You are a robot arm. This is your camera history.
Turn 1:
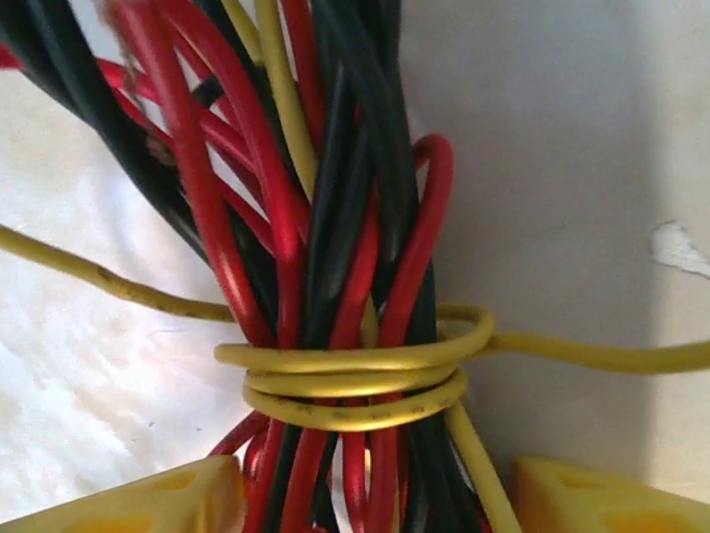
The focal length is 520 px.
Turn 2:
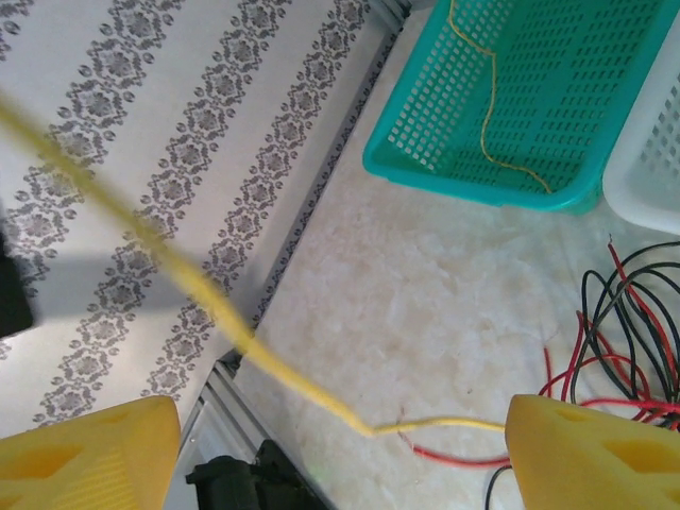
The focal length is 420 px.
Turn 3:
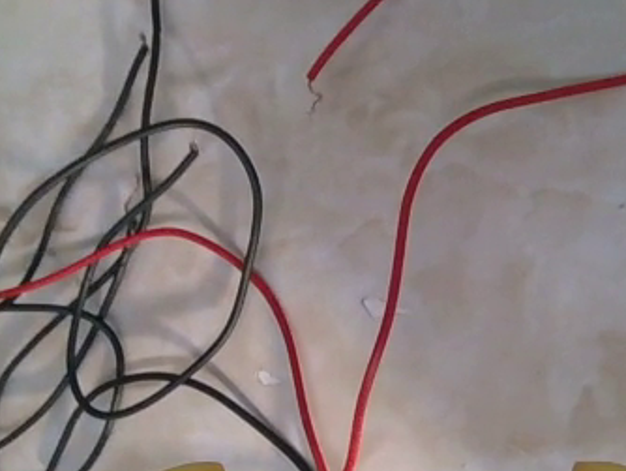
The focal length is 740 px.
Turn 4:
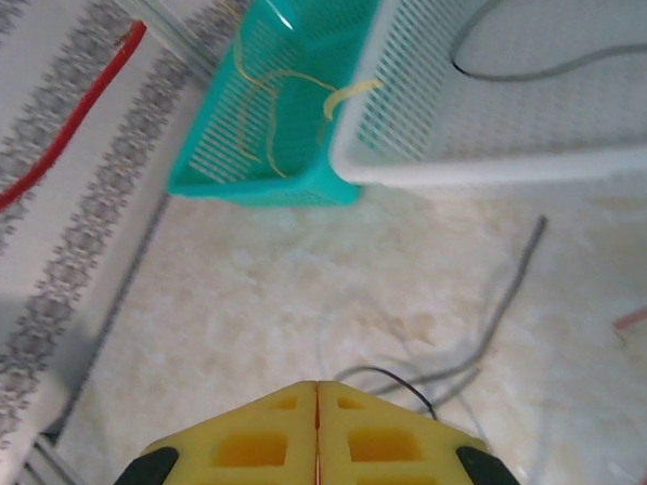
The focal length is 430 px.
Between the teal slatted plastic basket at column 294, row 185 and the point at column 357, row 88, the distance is 4.0 inches.
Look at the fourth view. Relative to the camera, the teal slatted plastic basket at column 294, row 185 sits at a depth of 14.7 inches.
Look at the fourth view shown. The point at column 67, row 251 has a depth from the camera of 27.2 inches.
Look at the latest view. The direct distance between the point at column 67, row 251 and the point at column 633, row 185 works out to 29.6 inches.
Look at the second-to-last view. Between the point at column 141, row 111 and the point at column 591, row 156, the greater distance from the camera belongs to the point at column 141, row 111.
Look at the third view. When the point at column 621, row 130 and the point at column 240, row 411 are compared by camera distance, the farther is the point at column 240, row 411.
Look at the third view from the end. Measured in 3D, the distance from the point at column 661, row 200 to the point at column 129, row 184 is 24.2 inches.
